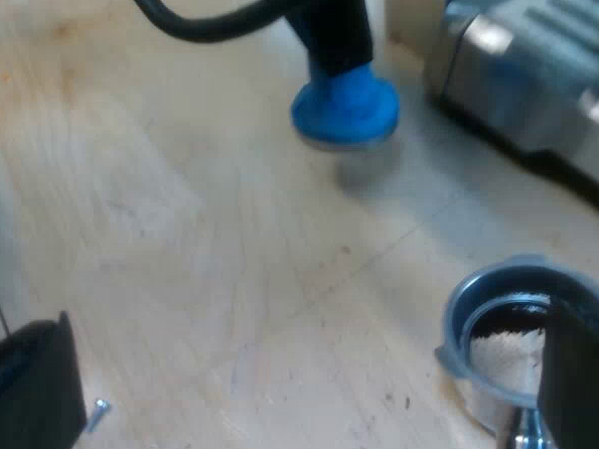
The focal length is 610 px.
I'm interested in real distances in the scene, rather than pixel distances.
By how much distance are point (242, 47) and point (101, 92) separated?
0.294 feet

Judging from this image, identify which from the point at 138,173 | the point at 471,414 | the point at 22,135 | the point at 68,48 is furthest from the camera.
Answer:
the point at 68,48

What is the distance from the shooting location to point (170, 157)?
0.335m

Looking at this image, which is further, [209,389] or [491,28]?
[491,28]

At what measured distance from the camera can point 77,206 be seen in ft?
1.052

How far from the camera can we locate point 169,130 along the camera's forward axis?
34.8cm

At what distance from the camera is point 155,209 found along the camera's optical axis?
314 millimetres

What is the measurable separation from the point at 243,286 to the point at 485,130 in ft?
0.494

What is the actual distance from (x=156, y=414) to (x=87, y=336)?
0.169 feet

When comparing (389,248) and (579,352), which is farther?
(389,248)

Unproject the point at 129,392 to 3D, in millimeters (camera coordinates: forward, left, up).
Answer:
(254, 70, -69)

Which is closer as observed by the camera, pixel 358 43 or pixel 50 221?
pixel 358 43

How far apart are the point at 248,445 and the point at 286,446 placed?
0.015 meters

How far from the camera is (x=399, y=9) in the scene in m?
0.356

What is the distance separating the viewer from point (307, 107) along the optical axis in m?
0.288

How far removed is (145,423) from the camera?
24.5cm

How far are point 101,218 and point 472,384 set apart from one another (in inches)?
7.89

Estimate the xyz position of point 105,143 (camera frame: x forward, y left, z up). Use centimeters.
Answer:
(34.8, 10.8, 4.5)

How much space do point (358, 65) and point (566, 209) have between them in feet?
0.387

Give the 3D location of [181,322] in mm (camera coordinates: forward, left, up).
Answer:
(271, 52, -43)

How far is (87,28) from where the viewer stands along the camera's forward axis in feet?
1.372

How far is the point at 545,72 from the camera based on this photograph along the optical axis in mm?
265

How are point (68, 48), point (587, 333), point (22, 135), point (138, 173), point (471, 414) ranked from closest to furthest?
point (587, 333) → point (471, 414) → point (138, 173) → point (22, 135) → point (68, 48)
